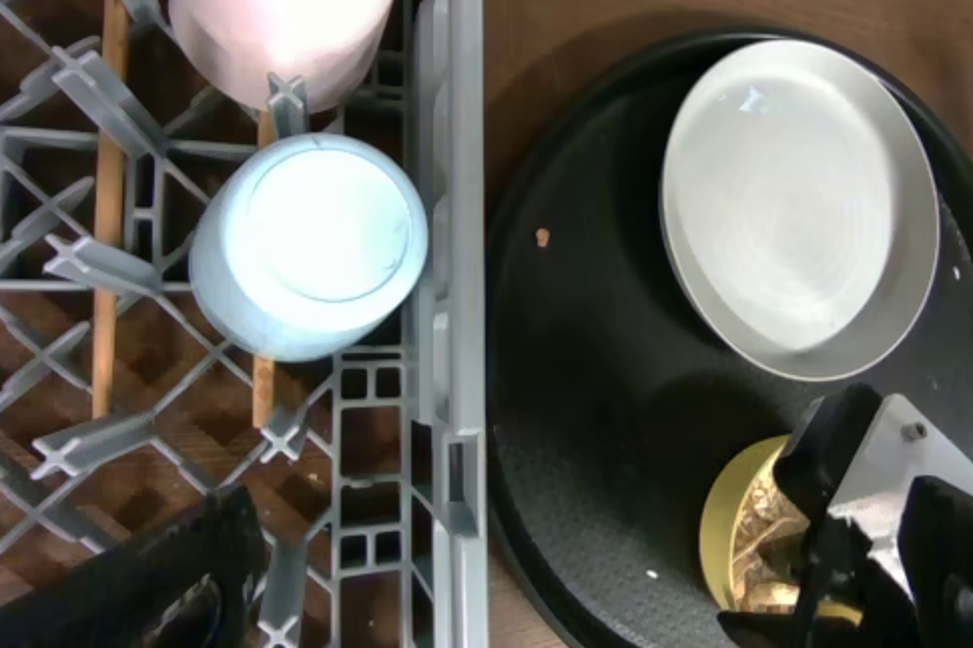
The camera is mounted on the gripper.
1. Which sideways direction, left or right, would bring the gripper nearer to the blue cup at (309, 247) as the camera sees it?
Left
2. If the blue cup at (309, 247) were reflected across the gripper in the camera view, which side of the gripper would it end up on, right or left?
Right
